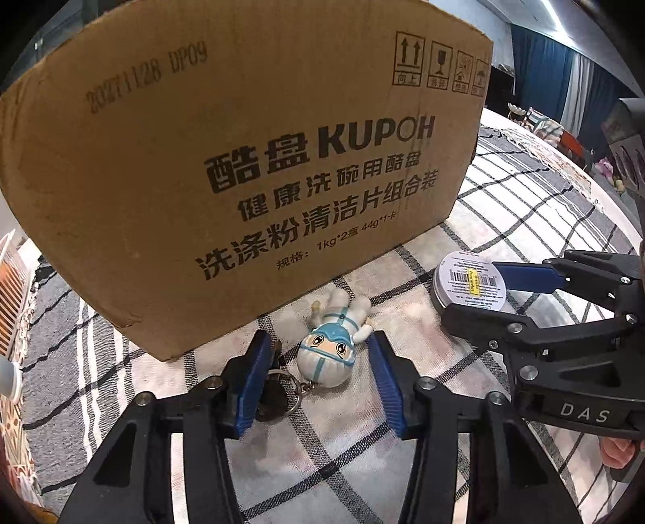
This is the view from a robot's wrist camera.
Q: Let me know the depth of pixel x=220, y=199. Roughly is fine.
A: 73 mm.
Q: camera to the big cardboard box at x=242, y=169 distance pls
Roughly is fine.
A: 69 mm.
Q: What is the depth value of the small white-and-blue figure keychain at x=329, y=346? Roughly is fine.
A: 103 mm.
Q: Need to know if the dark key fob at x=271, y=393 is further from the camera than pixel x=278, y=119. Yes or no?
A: Yes.
